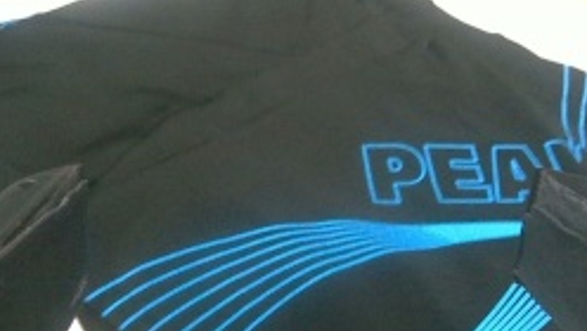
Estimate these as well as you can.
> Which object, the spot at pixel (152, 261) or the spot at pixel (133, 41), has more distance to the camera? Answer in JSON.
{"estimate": "spot at pixel (133, 41)"}
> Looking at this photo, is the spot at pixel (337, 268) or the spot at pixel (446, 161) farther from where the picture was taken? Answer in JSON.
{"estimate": "spot at pixel (446, 161)"}
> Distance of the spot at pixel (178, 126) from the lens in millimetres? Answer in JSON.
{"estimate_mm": 282}
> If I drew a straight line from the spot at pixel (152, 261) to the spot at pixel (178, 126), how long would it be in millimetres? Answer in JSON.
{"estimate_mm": 87}
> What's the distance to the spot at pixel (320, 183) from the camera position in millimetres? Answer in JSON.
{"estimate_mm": 271}
